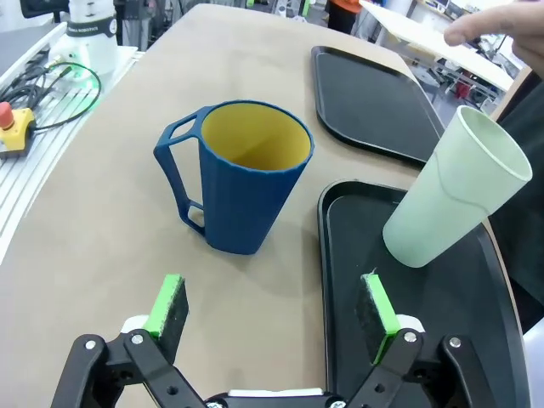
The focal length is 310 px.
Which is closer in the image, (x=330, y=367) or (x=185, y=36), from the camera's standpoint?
(x=330, y=367)

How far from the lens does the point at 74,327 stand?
0.199m

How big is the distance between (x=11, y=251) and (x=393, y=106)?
2.039 feet

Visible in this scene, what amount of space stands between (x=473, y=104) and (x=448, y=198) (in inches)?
159.00

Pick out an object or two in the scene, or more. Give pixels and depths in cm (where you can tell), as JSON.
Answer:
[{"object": "tray", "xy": [459, 297], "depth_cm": 30.0}, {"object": "tumbler", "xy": [455, 189], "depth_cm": 22.0}, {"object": "mug", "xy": [240, 176], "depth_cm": 18.1}, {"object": "red button", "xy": [4, 114]}]

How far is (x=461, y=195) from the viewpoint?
21.6 cm

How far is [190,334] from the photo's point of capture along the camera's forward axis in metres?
0.224

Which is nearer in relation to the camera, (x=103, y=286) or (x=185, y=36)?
(x=103, y=286)

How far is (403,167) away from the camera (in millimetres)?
423

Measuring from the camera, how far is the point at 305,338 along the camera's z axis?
0.796 feet

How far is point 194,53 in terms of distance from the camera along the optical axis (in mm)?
493

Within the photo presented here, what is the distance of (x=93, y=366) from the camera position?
0.238 ft

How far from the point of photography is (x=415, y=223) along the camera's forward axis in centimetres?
27.0

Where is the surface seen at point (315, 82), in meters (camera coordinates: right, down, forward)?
(0.073, -0.220, 0.488)

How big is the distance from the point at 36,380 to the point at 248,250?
0.219 metres

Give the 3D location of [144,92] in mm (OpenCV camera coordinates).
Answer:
(-184, -172, 395)
